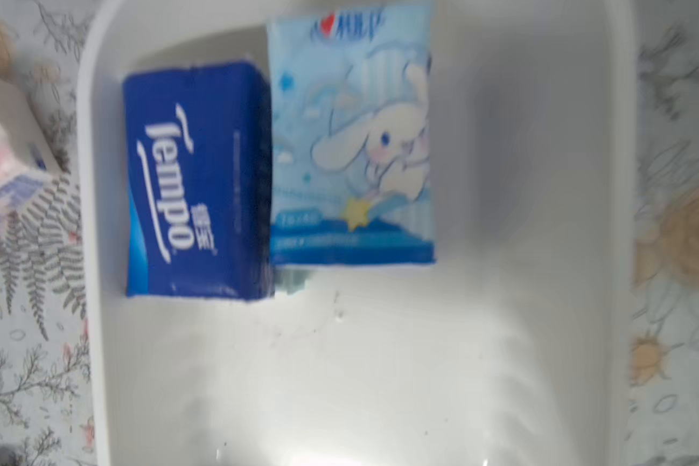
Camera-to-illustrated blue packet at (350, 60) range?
105 mm
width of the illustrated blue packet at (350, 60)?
46 mm
